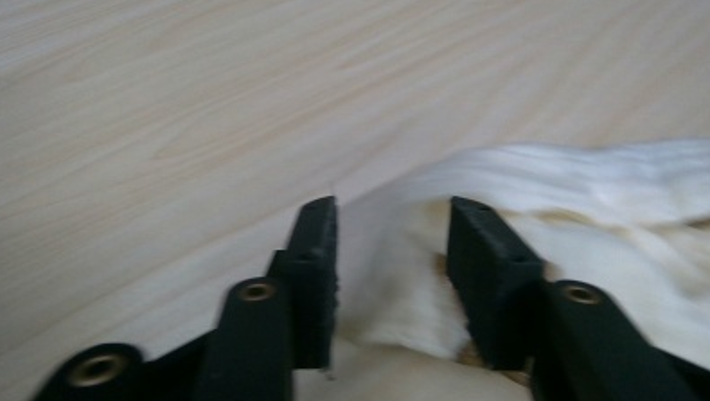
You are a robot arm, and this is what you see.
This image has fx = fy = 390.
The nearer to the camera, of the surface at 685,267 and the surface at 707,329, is the surface at 707,329.
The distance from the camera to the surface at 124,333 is 0.143 meters.
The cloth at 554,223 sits 0.145 meters from the camera.
